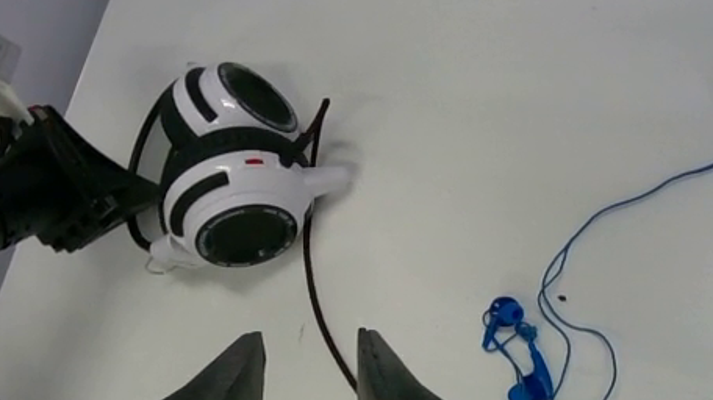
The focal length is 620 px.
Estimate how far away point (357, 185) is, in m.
0.42
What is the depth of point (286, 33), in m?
0.50
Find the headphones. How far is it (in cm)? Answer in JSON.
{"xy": [240, 186], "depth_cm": 37.0}
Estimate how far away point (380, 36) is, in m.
0.44
